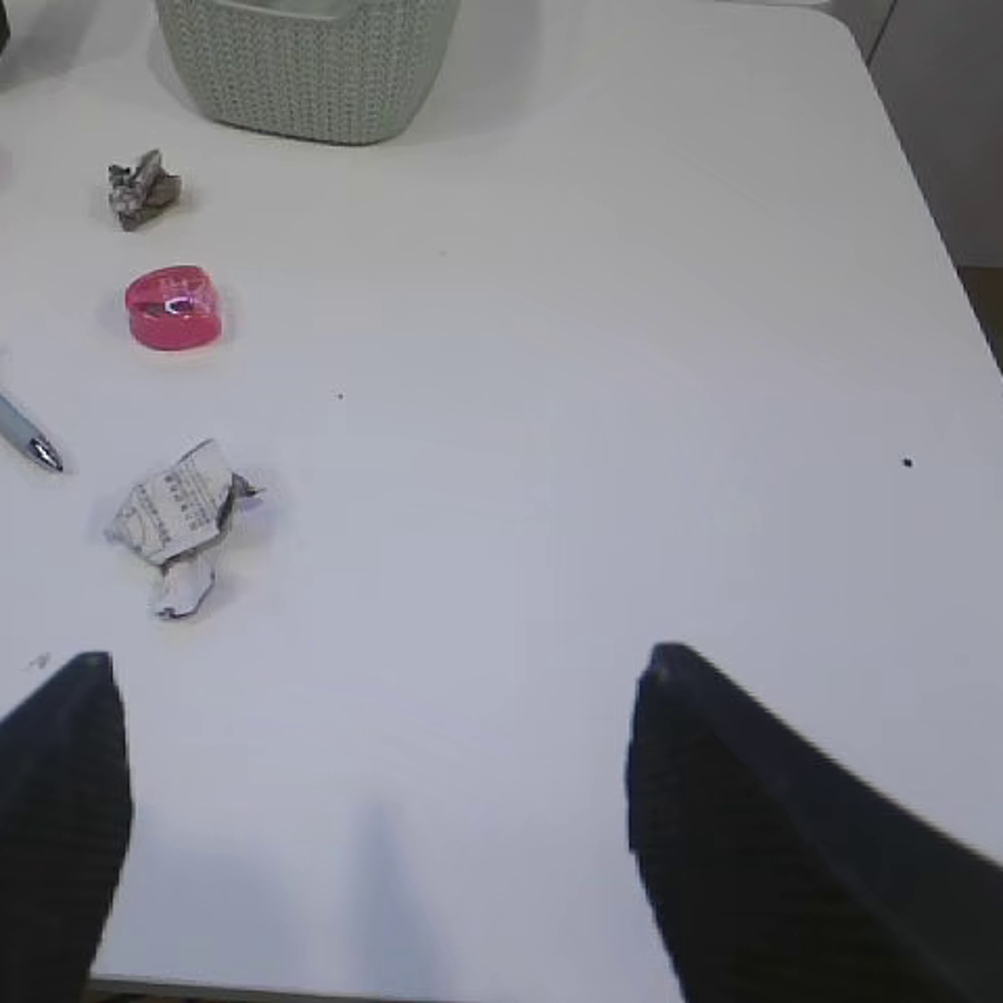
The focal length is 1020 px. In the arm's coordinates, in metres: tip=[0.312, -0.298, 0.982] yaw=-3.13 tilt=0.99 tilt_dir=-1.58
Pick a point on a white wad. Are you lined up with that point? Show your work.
White wad: at (182, 521)
Where the gripper would land if lowered vertically: (333, 939)
Error right in the image ≈ -0.056 m
Error up in the image ≈ 0.141 m
Image right, in the arm's axes = (cos(yaw), sin(yaw)) = (cos(-3.13), sin(-3.13)) = (-1.000, -0.012)
Image up, in the arm's axes = (-sin(yaw), cos(yaw)) = (0.012, -1.000)
Move = error right × image right + error up × image up = -0.056 × (-1.000, -0.012) + 0.141 × (0.012, -1.000) = (0.058, -0.140) m
Target = tip + move = (0.312, -0.298) + (0.058, -0.140) = (0.370, -0.438) m
Length of the move = √(0.058² + (-0.140)²) = 0.152 m
Lined up (within 0.02 m)? 0.152 ≥ 0.02, so no
